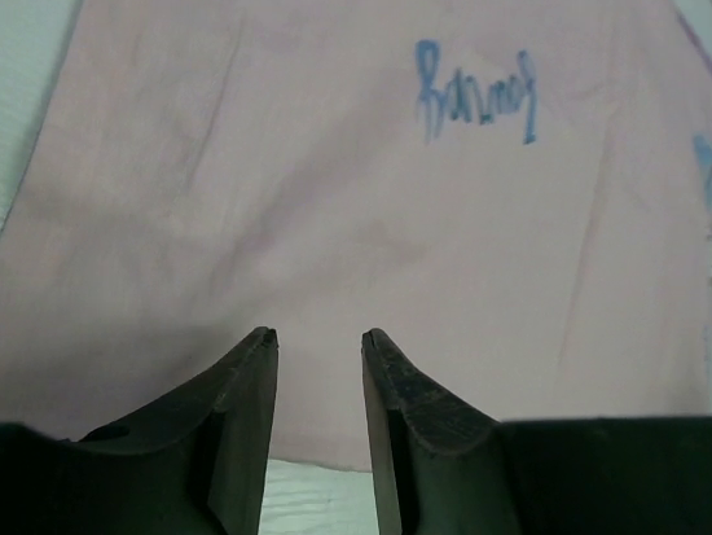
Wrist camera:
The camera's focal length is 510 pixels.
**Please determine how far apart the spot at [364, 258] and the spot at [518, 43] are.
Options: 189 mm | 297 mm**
189 mm

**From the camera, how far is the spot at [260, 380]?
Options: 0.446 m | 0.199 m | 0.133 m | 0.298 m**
0.133 m

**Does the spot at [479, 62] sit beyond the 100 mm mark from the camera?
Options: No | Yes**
Yes

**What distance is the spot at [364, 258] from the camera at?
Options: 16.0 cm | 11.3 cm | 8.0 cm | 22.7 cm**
22.7 cm

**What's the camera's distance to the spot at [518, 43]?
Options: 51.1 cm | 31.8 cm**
31.8 cm

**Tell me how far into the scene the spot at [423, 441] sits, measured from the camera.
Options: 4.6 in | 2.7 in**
2.7 in

